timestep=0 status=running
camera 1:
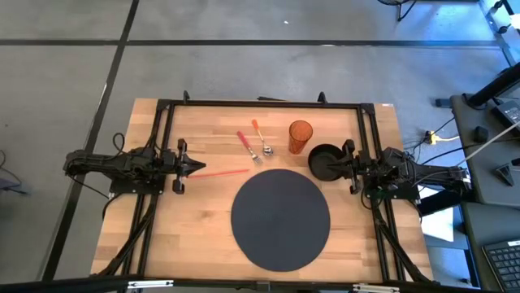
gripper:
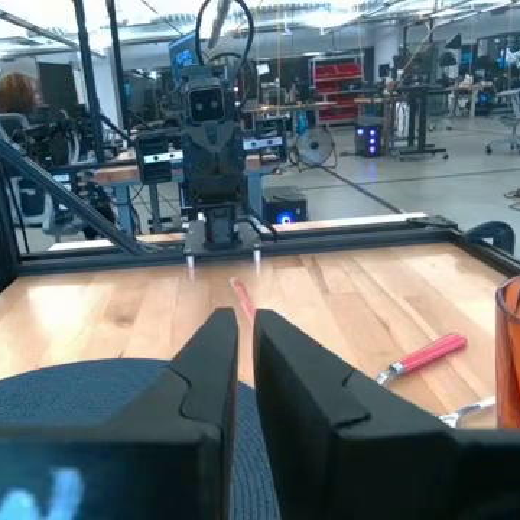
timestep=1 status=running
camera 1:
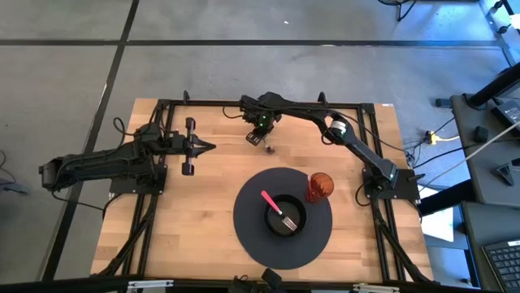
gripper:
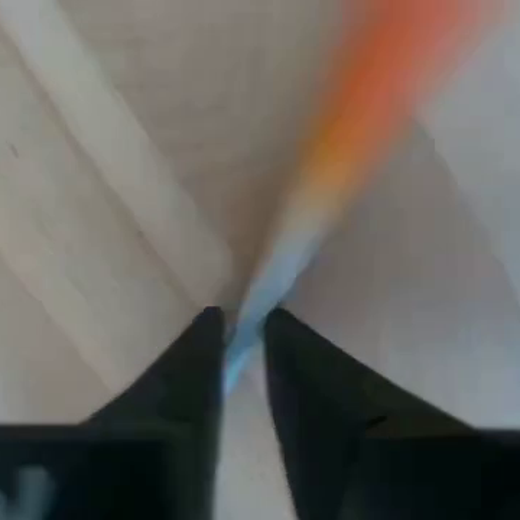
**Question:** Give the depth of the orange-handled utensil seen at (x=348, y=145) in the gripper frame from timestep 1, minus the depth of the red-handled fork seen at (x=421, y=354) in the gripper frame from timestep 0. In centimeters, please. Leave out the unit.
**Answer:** -35.3

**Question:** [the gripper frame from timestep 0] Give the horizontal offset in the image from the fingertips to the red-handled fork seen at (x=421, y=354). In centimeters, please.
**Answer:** right by 19.8

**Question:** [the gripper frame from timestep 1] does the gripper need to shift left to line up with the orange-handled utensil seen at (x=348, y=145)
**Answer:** Nope

